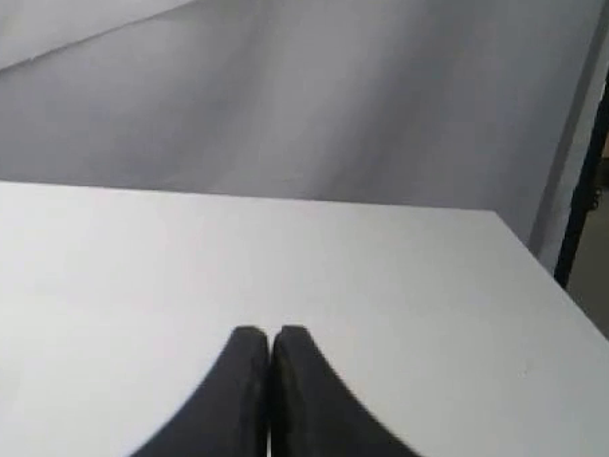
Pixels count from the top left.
**Question:** For this image, determine the depth of the surface at (167, 105).
**Answer:** Approx. 36.2 inches.

**Question:** Can you tell how far the surface at (428, 279) is from the camera?
**Answer:** Approx. 23.1 inches.

**Question:** Please verify whether the lens is less than 50 inches from the surface at (230, 7).
**Answer:** Yep.

**Question:** Distance from camera to the surface at (297, 27) minus distance to the surface at (327, 257): what is it?
**Answer:** Approx. 11.5 inches.

